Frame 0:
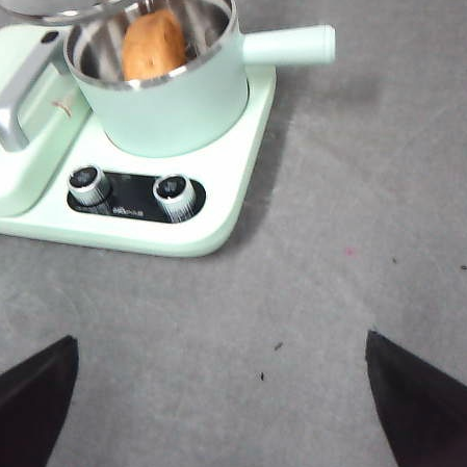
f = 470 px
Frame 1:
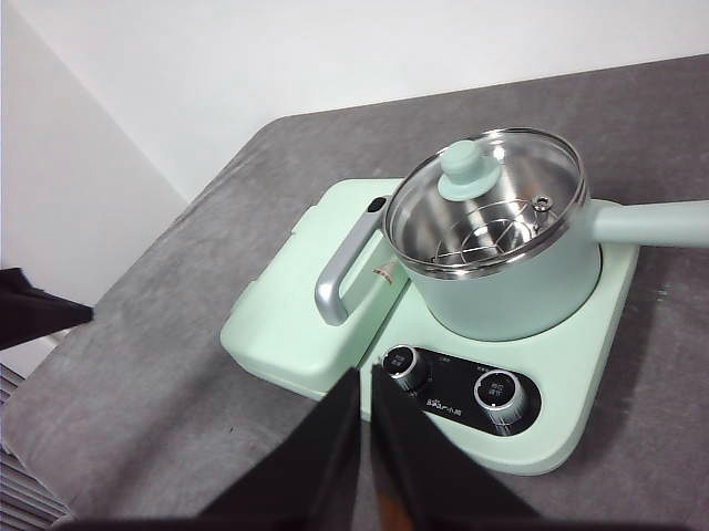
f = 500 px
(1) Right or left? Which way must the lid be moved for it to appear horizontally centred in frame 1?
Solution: left
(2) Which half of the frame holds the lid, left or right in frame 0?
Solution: left
